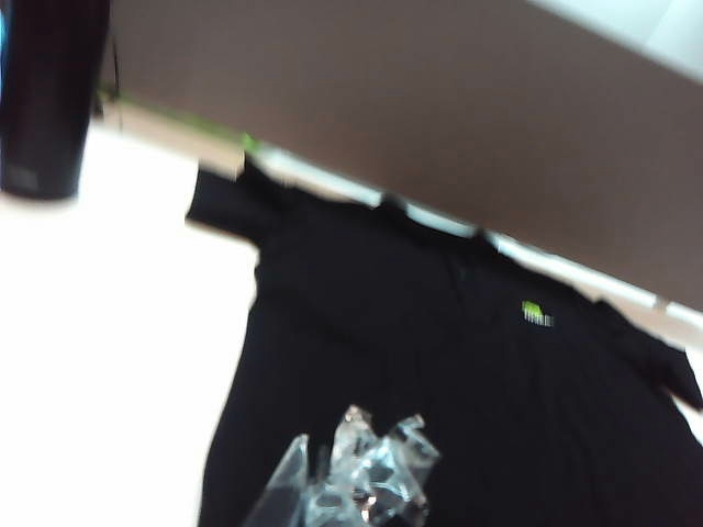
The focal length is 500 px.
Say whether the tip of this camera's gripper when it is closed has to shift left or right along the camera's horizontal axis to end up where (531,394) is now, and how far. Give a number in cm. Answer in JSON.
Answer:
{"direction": "right", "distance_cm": 16.2}

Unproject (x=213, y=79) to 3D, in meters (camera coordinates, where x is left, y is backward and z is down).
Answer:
(0.204, -0.694, -0.257)

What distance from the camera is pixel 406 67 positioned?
67.5 centimetres

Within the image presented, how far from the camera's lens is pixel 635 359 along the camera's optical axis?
0.618m

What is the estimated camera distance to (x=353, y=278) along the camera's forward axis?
502 mm

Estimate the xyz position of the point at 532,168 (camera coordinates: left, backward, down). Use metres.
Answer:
(-0.254, -0.741, -0.143)

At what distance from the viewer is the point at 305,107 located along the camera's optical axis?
0.707m

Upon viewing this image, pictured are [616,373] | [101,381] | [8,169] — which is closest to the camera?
[101,381]

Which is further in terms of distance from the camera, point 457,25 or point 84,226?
point 457,25

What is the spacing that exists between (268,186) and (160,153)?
0.134 meters

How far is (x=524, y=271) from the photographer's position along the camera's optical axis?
0.728 metres

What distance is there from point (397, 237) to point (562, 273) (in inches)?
12.84

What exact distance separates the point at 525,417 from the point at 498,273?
29.5 centimetres

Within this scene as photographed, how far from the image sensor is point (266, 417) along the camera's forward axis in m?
0.313

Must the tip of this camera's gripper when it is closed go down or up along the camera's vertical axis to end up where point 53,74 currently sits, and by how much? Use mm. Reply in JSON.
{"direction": "up", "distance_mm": 181}

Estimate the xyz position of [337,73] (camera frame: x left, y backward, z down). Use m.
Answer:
(0.031, -0.682, -0.262)

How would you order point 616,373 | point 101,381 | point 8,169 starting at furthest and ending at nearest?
1. point 616,373
2. point 8,169
3. point 101,381

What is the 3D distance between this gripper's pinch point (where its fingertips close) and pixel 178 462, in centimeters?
20.5

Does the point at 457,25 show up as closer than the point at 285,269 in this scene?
No

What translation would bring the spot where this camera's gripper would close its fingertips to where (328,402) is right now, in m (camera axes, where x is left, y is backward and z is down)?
(0.013, -0.249, 0.057)

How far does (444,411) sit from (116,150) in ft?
1.489

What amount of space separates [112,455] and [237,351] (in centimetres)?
11.5

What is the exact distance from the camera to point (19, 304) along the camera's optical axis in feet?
1.045

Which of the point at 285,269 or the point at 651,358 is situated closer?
the point at 285,269

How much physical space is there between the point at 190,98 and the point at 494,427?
1.940ft

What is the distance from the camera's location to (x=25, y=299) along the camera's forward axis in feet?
1.066

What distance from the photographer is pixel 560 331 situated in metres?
0.601
